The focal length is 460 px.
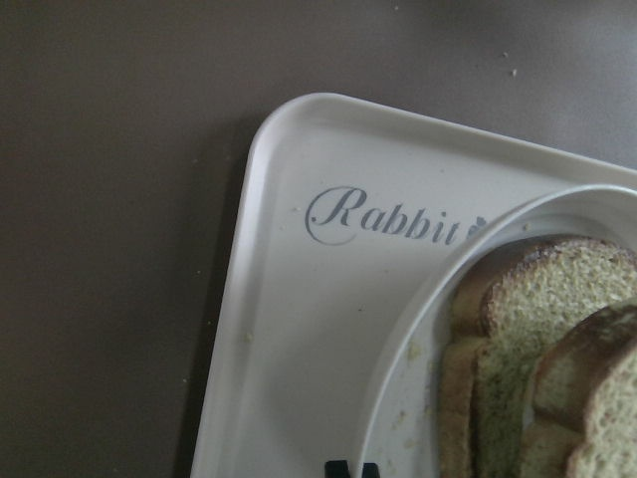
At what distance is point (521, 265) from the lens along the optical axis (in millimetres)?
162

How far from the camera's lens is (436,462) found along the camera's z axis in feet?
0.544

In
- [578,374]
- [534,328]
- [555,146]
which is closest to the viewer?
[578,374]

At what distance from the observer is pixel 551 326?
0.163 metres

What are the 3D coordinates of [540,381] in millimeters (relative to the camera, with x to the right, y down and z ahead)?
(71, 45, 147)

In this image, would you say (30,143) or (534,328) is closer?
(534,328)

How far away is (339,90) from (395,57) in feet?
0.110

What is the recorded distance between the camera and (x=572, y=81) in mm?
245

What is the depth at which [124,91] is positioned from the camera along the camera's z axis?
192mm

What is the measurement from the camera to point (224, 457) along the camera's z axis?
18.9cm

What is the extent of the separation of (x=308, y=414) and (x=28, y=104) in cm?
17.1

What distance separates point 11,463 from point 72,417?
2.6cm

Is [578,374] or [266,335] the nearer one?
[578,374]

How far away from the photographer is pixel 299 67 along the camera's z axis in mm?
210

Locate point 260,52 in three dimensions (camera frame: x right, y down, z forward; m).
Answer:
(-0.026, -0.084, 0.206)

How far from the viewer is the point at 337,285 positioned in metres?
0.206

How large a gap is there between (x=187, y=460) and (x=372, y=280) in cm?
10.8

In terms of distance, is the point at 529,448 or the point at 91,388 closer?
the point at 529,448

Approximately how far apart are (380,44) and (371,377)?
0.154 metres

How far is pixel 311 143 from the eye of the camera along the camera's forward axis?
0.681 ft

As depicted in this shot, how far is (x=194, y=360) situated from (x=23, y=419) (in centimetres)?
6.6

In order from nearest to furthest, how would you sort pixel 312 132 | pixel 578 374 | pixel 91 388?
pixel 578 374, pixel 91 388, pixel 312 132

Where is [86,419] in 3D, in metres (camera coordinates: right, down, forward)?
(-0.091, 0.070, 0.181)
